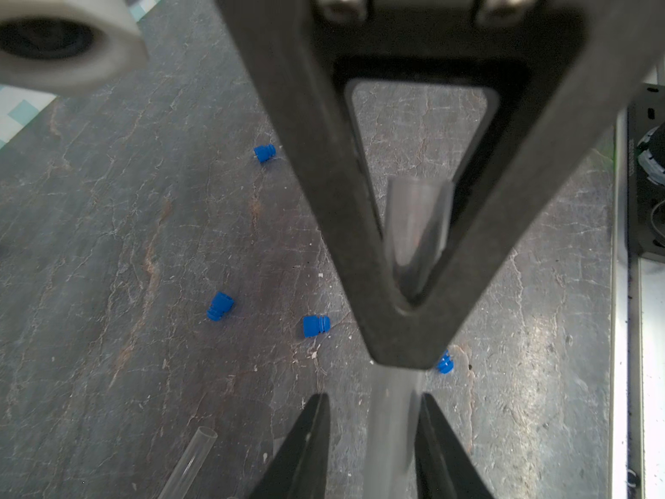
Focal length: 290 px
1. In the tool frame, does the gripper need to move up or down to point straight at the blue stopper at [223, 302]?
down
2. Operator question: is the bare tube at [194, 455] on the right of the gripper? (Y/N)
N
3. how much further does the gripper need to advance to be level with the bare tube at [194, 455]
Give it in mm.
about 60 mm
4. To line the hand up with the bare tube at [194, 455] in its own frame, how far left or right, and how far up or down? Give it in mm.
left by 127 mm, then down by 131 mm
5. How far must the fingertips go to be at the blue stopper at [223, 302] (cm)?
about 19.4 cm
